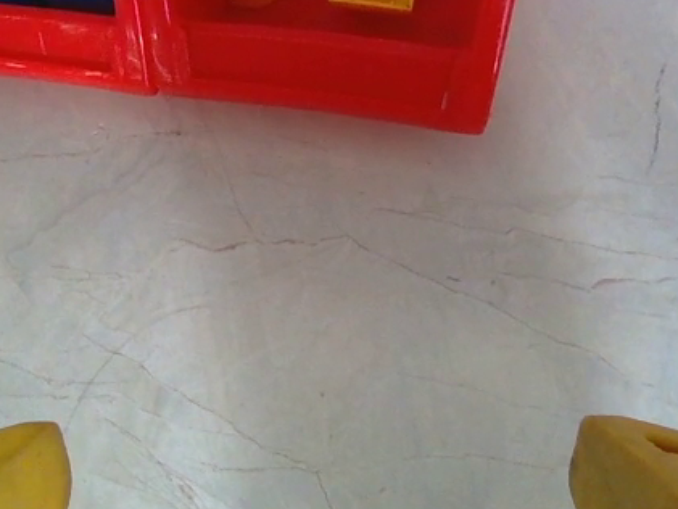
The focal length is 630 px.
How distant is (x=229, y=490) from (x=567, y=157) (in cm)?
17.6

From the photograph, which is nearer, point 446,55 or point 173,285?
point 446,55

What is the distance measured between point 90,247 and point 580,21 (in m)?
0.216

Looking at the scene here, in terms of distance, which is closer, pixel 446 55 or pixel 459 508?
pixel 446 55

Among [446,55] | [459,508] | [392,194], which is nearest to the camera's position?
[446,55]

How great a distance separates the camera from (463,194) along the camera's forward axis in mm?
242

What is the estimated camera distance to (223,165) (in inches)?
9.99

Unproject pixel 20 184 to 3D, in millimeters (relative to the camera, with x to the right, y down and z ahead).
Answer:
(-136, -30, 262)

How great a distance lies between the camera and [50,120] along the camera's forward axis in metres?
0.265

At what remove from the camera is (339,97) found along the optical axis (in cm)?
21.9

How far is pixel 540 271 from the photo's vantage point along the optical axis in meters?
0.234

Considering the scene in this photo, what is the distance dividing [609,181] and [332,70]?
11.1 centimetres

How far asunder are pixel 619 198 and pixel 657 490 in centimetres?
18.0

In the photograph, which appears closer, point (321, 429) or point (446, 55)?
point (446, 55)

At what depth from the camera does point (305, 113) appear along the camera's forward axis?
0.254 metres

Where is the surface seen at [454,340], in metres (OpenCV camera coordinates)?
(0.042, 0.031, 0.233)

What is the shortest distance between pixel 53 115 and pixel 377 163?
14.2 centimetres

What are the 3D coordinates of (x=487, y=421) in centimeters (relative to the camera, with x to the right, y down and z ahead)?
(5.2, 5.8, 22.8)

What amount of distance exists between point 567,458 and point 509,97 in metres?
0.133

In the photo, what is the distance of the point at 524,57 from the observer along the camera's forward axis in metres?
0.248

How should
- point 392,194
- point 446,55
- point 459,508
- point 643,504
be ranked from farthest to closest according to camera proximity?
point 392,194 → point 459,508 → point 446,55 → point 643,504

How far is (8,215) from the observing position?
0.260 meters

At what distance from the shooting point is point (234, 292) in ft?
0.803
